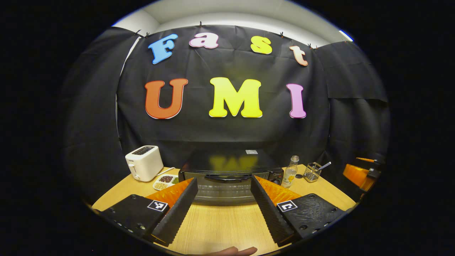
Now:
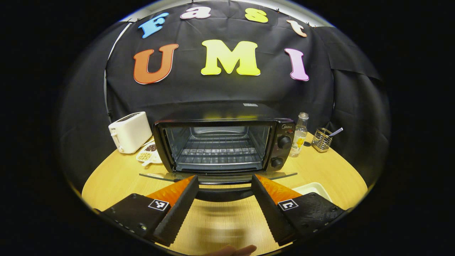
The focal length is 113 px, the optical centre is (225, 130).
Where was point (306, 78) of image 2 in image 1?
[304, 115]
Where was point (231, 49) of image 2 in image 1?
[236, 90]
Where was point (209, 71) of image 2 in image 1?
[216, 113]
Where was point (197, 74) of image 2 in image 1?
[205, 114]
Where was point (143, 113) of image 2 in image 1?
[156, 148]
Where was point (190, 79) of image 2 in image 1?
[198, 118]
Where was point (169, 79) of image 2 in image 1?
[179, 116]
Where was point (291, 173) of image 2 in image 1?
hidden
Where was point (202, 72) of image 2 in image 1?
[210, 114]
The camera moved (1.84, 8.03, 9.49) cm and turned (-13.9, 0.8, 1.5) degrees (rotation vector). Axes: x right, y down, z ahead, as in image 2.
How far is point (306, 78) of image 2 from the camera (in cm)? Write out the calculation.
Same point in image 1: (304, 115)
Lens distortion: too large to triangulate
Depth by eye ≈ 52.5 cm
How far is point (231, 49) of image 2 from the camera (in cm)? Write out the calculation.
Same point in image 1: (236, 90)
Lens distortion: too large to triangulate
Depth by eye ≈ 47.7 cm
